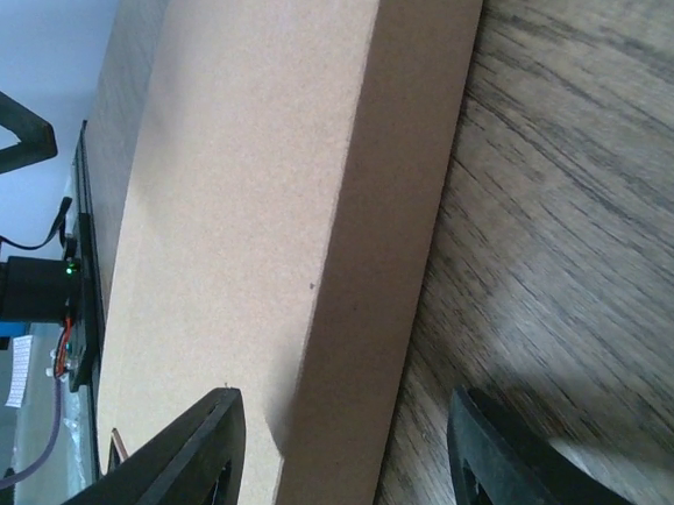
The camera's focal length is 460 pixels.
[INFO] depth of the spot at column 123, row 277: 21.6 cm
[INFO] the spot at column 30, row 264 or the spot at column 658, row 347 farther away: The spot at column 30, row 264
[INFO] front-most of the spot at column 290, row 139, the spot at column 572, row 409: The spot at column 572, row 409
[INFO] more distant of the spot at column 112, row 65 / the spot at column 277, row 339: The spot at column 112, row 65
